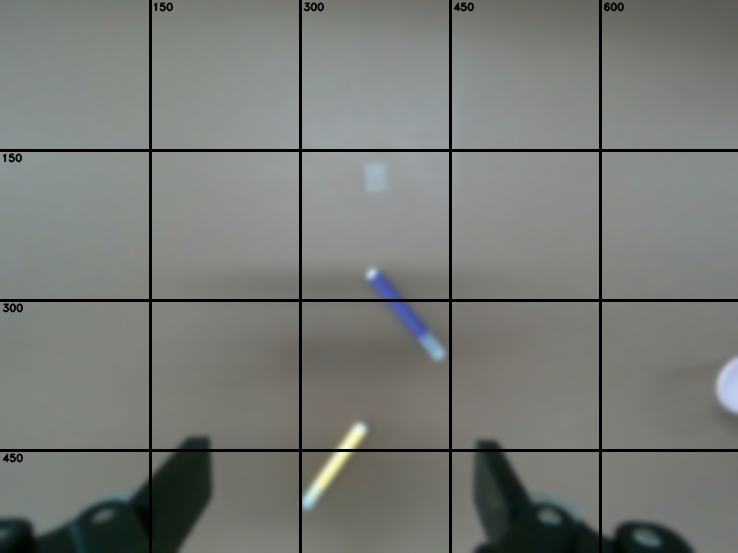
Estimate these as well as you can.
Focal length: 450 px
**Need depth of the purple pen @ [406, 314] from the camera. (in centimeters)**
51.8 cm.

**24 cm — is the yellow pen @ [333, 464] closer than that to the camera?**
No.

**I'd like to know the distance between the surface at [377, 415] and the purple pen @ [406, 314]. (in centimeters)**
13.6 cm.

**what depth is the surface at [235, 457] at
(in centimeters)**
55.6 cm.

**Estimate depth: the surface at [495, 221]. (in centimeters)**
50.7 cm.

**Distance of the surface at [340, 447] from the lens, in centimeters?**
54.8 cm.

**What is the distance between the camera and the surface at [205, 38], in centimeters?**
46.7 cm.

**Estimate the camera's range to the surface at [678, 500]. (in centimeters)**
57.6 cm.

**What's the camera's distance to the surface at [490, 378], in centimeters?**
54.1 cm.

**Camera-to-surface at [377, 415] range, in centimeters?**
54.8 cm.

